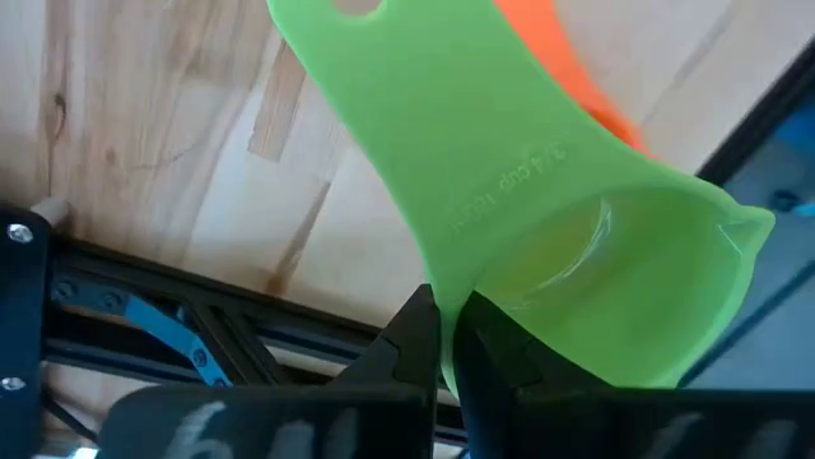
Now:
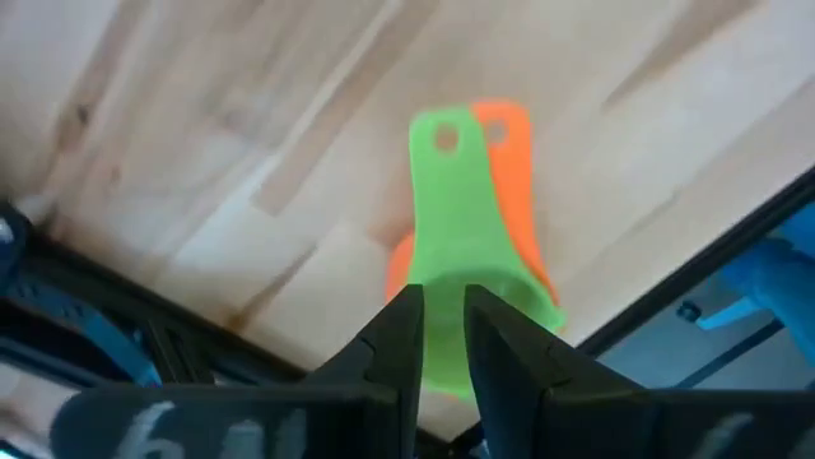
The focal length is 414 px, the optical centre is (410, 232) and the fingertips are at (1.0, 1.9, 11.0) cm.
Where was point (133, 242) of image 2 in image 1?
[150, 225]
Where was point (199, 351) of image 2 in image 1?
[244, 320]
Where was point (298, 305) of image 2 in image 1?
[329, 257]
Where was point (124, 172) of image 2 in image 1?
[118, 152]
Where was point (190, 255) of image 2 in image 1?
[208, 225]
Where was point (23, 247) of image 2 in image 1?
[47, 247]
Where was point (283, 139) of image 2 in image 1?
[257, 74]
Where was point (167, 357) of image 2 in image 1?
[214, 333]
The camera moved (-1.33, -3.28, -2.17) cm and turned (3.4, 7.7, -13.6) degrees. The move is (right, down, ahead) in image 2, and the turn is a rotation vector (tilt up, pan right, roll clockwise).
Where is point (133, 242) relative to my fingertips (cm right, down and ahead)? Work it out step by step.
Match in image 1: (150, 225)
Lens distortion: small
Corrected for the turn = (150, 225) rotated by (-3.4, -7.7, 13.6) degrees = (74, 176)
Shift in y = 176 - 242 = -66 px
Pixels from centre = 176 - 232 = -56 px
Depth = (focal length * move down - pixels from centre * move ahead) / shift = (414 * (-3.28) - (-56) * (-2.17)) / (-66) = (-1357.92 - 121.52) / (-66) = -1479.44 / (-66) = 22.4 cm
Right of the camera: about -15.2 cm
Down from the camera: about 0.5 cm
Offset = (right, down, depth) - fingertips = (-15.2, 0.5, 22.4) - (1.0, 1.9, 11.0) = (-16.2, -1.4, 11.4) cm
If I closed now, would that point be between the fingertips? no
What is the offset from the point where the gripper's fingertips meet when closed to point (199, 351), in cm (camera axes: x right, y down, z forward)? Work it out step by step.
Match in image 1: (244, 320)
Lens distortion: small
Corrected for the turn = (244, 320) rotated by (-3.4, -7.7, 13.6) degrees = (152, 301)
Shift in y = 301 - 351 = -50 px
Pixels from centre = 301 - 232 = 69 px
Depth = (focal length * move down - pixels from centre * move ahead) / shift = (414 * (-3.28) - 69 * (-2.17)) / (-50) = (-1357.92 - (-149.73)) / (-50) = -1208.19 / (-50) = 24.2 cm
Right of the camera: about -12.5 cm
Down from the camera: about 7.0 cm
Offset = (right, down, depth) - fingertips = (-12.5, 7.0, 24.2) - (1.0, 1.9, 11.0) = (-13.5, 5.1, 13.2) cm
If I closed now, would that point be between the fingertips? no
